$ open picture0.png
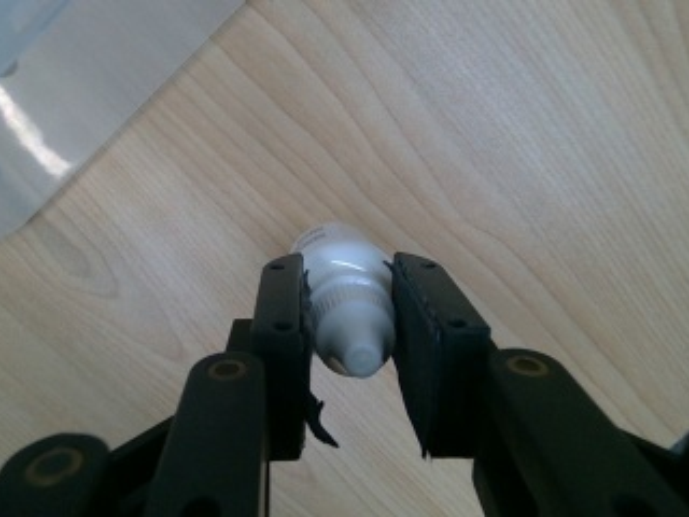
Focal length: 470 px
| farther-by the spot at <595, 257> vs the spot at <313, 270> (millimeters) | 91 |
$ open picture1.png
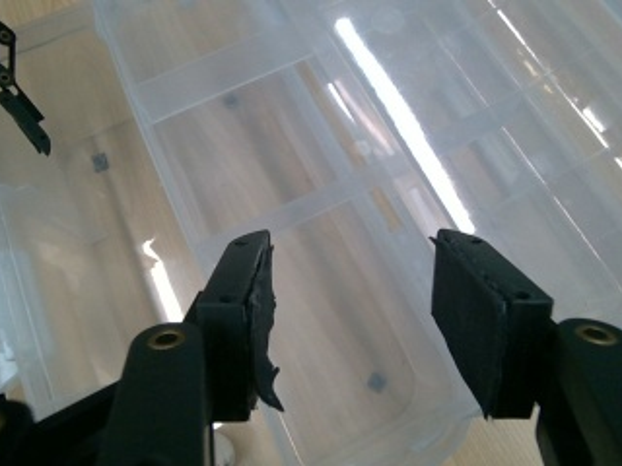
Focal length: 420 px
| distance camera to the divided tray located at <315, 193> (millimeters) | 329 |
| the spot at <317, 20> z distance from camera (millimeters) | 382 |
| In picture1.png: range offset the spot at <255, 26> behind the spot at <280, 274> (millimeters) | 73 |
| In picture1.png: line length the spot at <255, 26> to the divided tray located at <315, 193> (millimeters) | 175 |
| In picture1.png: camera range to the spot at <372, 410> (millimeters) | 281 |
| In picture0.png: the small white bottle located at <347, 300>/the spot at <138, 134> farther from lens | spot at <138, 134> |
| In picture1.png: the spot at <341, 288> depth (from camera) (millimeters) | 306 |
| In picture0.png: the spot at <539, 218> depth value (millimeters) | 195 |
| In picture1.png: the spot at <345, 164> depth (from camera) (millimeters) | 336 |
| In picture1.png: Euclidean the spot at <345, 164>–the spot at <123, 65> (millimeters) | 218 |
